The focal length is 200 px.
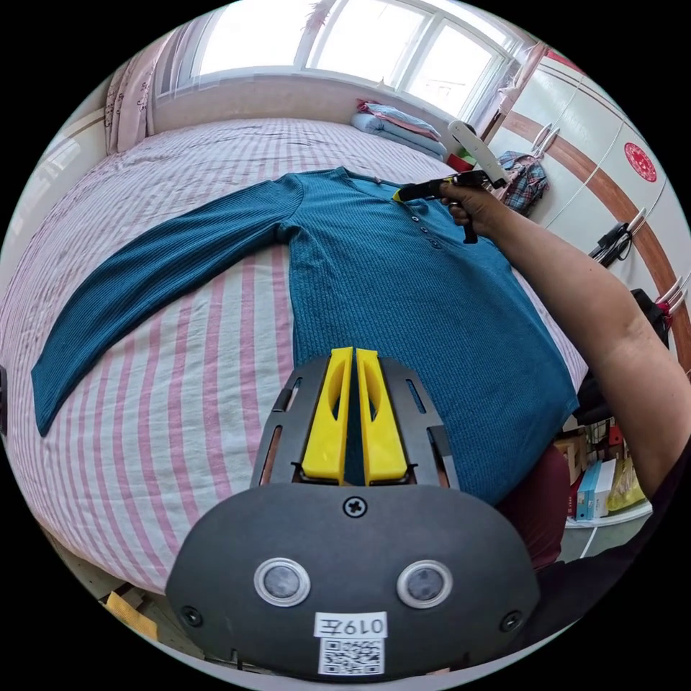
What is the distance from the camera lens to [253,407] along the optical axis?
0.21m

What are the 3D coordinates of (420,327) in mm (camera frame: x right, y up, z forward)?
(113, 37, 302)

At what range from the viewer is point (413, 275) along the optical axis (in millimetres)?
345

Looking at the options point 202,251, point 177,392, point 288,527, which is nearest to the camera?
point 288,527

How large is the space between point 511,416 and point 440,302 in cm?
23.8

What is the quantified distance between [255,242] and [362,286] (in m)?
0.19

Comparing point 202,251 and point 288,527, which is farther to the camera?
point 202,251

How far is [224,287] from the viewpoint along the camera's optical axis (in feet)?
0.84

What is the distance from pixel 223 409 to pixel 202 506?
0.12 meters

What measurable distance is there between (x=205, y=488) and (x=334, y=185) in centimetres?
67.6

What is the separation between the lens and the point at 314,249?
287 mm

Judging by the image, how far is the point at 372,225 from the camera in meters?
0.38

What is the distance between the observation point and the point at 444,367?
0.910ft

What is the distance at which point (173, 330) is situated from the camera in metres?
0.21

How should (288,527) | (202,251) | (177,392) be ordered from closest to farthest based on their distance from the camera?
(288,527)
(177,392)
(202,251)

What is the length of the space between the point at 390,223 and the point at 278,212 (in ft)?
0.81

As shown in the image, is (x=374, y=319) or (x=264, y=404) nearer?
(x=264, y=404)

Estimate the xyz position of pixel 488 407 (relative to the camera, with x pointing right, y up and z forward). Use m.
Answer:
(0.219, -0.089, 0.264)

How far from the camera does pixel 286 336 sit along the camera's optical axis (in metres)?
0.25

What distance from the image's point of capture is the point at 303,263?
0.27 metres

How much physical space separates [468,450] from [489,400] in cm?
9.4

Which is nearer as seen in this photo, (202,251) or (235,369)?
(235,369)

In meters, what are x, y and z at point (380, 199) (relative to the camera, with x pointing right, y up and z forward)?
(0.086, 0.405, 0.451)
